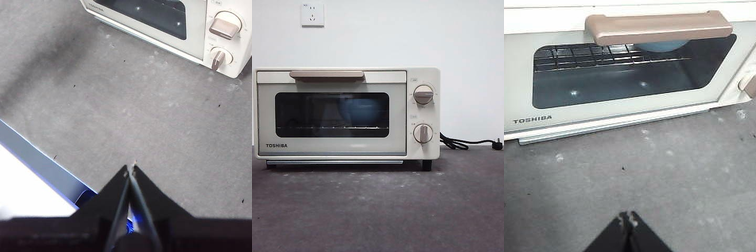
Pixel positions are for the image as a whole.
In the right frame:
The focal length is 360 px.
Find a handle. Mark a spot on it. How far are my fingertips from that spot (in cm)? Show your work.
Where the fingertips would meet: pixel (630, 237), depth ≈ 12.3 cm
Handle: pixel (658, 28), depth ≈ 30.7 cm
Forward = object depth - fingertip depth = 30.7 - 12.3 = 18.4 cm
Right of the fingertips ≈ 2.6 cm
Down from the fingertips ≈ -13.3 cm
Distance = √(forward² + right² + down²) = √(18.4² + 2.6² + (-13.3)²) = 22.9 cm
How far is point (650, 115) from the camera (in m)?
0.48
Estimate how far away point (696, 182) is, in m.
0.47
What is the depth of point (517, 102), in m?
0.37
